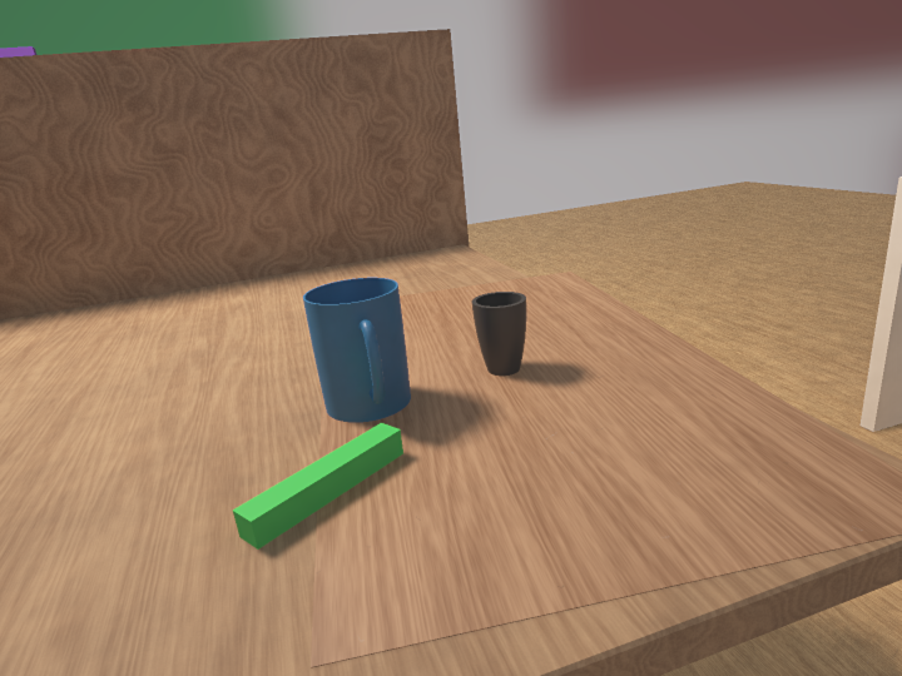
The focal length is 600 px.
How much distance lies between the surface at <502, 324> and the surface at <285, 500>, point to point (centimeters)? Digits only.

26.2

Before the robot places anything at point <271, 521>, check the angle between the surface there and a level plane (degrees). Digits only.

90

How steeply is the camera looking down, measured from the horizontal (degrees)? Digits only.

20

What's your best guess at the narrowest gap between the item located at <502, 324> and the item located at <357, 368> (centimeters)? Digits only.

7.2

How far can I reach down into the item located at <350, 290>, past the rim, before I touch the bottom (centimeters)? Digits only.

10.1

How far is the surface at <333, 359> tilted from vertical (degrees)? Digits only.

1

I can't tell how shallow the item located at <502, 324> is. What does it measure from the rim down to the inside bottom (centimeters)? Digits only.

6.6

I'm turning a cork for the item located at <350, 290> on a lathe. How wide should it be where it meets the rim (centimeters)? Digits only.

8.0

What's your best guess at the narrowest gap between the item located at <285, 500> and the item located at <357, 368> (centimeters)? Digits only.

2.6

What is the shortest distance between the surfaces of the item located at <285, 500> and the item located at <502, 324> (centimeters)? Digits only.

14.9

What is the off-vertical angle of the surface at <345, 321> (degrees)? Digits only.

0

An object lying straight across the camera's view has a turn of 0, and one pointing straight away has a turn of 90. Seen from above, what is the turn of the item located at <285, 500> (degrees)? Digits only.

50

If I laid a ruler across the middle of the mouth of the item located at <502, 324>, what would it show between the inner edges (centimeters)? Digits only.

4.5

